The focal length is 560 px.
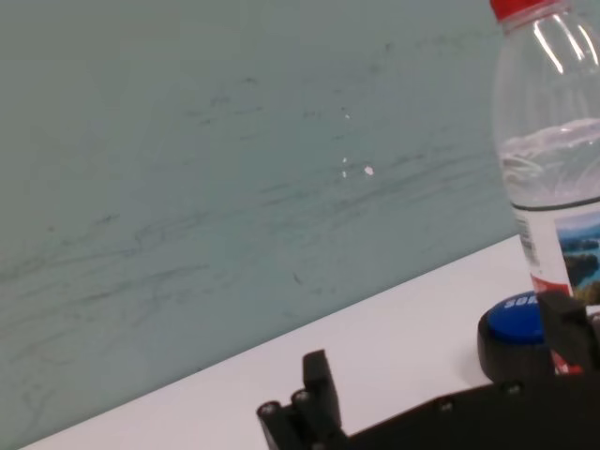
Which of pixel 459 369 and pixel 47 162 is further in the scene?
pixel 47 162

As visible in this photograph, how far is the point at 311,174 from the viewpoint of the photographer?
544 mm

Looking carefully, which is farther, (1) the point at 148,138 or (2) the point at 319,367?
(1) the point at 148,138

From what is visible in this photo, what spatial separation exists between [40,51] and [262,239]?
243 mm

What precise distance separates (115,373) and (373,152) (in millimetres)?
320

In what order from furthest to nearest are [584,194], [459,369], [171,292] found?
[171,292] → [459,369] → [584,194]

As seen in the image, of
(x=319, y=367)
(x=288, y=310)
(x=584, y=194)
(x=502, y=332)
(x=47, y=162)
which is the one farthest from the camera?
(x=288, y=310)

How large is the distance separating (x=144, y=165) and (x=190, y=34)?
0.397ft

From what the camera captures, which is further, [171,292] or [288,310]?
[288,310]

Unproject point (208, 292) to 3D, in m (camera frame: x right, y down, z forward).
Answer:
(-0.092, 0.053, 0.527)

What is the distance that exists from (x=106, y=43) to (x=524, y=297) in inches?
15.07

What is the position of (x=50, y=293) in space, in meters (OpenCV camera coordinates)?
(-0.219, 0.050, 0.485)

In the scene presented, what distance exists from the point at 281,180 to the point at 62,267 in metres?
0.208

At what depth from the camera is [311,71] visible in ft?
1.747

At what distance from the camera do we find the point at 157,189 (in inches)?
19.77

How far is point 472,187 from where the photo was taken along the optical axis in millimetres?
601

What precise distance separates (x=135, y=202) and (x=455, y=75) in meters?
0.340

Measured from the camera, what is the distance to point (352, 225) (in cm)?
56.3

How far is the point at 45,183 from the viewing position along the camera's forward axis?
474 mm

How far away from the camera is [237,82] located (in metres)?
0.513

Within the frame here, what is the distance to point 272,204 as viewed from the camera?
21.10 inches

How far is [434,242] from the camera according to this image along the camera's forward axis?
59.5 centimetres

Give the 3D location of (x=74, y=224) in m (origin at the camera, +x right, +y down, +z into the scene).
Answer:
(-0.198, -0.009, 0.485)
